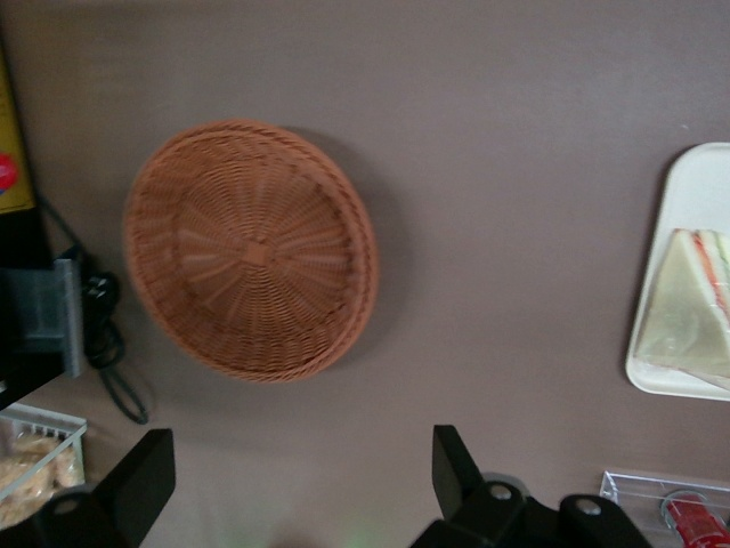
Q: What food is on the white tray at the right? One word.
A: Sandwich
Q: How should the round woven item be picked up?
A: Grip it by the rim
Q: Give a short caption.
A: Robot's view of a tabletop
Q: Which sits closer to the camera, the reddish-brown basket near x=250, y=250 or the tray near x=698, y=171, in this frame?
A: tray
